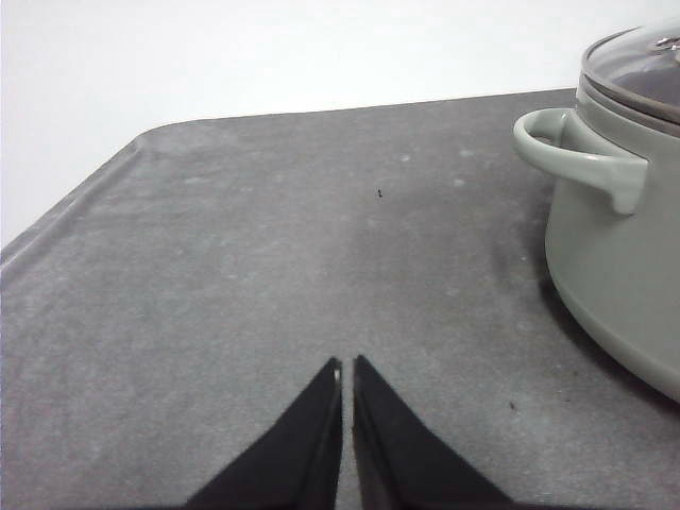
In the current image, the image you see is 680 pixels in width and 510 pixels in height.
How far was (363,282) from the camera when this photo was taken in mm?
354

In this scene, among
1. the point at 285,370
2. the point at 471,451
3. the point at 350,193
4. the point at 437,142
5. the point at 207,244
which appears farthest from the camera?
the point at 437,142

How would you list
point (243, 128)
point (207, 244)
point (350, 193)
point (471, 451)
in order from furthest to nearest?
point (243, 128) > point (350, 193) > point (207, 244) > point (471, 451)

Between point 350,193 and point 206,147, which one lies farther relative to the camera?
point 206,147

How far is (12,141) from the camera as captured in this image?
76.0 centimetres

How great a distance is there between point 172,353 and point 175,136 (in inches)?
18.89

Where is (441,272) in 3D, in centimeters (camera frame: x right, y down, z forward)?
(6.5, 1.4, 35.5)

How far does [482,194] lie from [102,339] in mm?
335

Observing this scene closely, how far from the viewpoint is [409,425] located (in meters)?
0.09

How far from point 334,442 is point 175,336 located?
0.25 metres

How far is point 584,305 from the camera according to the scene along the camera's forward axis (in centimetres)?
25.1

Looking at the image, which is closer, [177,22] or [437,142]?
[437,142]

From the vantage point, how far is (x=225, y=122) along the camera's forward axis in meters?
0.73

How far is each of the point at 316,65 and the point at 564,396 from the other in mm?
579

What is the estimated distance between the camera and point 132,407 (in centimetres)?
27.5

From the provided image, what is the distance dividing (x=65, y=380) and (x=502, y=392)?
0.26m

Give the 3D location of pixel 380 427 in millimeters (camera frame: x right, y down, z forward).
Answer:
(5, 32, 90)

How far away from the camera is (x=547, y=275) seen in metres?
0.34

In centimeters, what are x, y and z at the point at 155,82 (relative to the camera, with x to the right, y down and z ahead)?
(-29.0, -25.2, 71.1)

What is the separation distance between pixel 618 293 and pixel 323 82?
0.57m

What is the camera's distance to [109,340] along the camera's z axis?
1.068 feet

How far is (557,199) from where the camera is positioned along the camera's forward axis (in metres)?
0.27

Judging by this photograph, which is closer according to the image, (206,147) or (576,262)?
(576,262)
